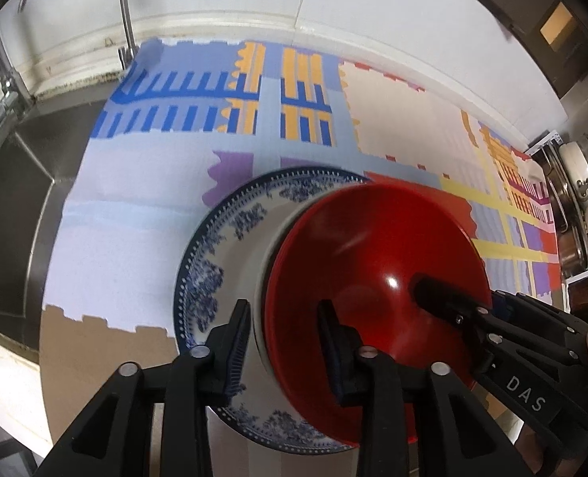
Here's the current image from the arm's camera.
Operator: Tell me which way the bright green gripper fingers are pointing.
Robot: The gripper fingers are black, not bright green.
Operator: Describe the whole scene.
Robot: A black gripper is holding a bowl with a glossy red inside, tilted over a plate with a dark blue speckled pattern. The plate sits on a surface covered with a colourful pattern of blue, yellow, purple and brown shapes. A dark sink-like basin is at the left, and a pale surface runs along the top.
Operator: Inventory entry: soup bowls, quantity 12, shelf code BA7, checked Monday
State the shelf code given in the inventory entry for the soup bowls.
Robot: The shelf code for the soup bowls is BA7.
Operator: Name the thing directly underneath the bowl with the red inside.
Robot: A patterned plate
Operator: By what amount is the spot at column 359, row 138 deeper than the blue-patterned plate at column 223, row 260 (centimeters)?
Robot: 10.3 centimetres
